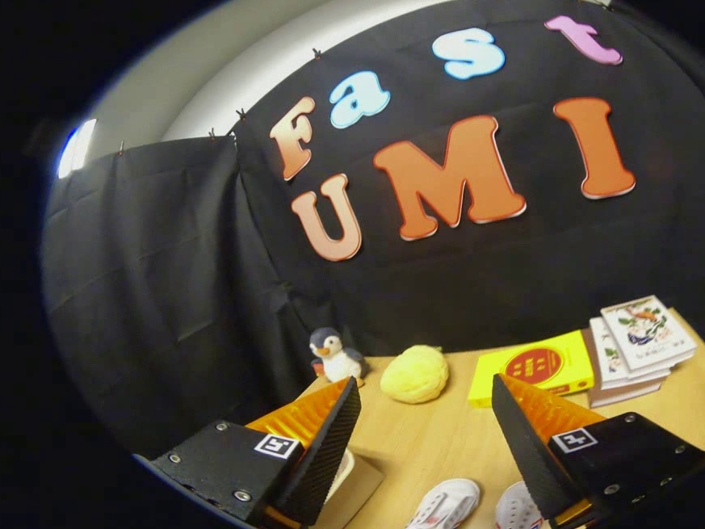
If I'm looking through this camera, how far away is the spot at (618, 364)?
Answer: approximately 24.4 cm
depth of the plush penguin
Answer: approximately 71.8 cm
Locate the wooden table with one point.
Answer: (446, 447)
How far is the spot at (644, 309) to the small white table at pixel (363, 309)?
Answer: not in this picture
